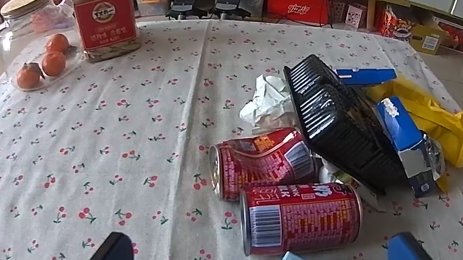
> Give me the width of the red milk-drink can at (284,219), please. (Unit: millimeters) A rough figure will do. Use a full sentence.
From the image, the width of the red milk-drink can at (284,219) is estimated at 48 mm.
> What's the distance from my viewpoint to the red milk-drink can at (284,219), in millimeters? A rough figure will do. Use a full sentence.
Relative to the camera, the red milk-drink can at (284,219) sits at a depth of 201 mm.
> From the red milk-drink can at (284,219), how far is the red label at (106,21), in millimeters? A rough figure will do. Use a full sentence.
The segment joining the red milk-drink can at (284,219) and the red label at (106,21) has a length of 359 mm.
